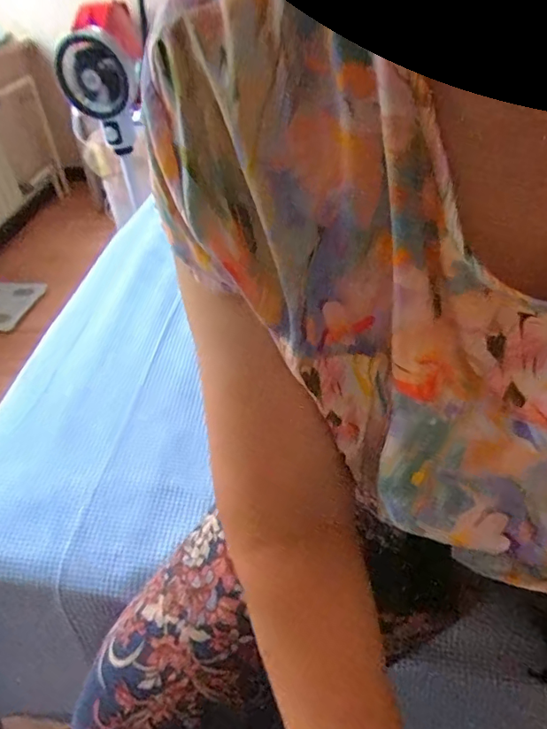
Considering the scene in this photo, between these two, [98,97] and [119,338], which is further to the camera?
[98,97]

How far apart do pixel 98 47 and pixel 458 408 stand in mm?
1431

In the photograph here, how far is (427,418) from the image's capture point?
24.5cm

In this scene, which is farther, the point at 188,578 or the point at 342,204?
the point at 188,578

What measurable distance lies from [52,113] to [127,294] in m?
1.76

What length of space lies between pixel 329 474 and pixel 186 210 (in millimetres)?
178

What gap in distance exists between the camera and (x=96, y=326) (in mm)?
769

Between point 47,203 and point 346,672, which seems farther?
point 47,203

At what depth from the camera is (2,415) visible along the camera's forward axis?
2.102 ft

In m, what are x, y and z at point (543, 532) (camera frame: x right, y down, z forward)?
(0.145, 0.090, 0.270)

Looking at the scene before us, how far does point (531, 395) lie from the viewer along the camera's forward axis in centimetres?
22.7

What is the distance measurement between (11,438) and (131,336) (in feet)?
0.72

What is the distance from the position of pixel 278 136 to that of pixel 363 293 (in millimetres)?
78

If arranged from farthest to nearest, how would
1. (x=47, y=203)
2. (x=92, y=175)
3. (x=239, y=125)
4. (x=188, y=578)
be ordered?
(x=47, y=203) → (x=92, y=175) → (x=188, y=578) → (x=239, y=125)

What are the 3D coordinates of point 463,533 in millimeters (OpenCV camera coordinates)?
(111, 98, 294)

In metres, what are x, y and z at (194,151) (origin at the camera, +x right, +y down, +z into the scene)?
(-0.035, -0.095, 0.224)

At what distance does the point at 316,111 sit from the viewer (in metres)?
0.20

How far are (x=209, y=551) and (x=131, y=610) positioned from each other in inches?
3.08

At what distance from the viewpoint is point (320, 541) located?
30.7 cm

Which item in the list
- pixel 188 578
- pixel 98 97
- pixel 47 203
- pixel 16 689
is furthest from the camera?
pixel 47 203

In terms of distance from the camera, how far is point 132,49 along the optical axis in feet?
6.16

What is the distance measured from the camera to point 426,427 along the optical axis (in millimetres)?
248

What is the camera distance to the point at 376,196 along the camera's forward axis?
21.3 centimetres
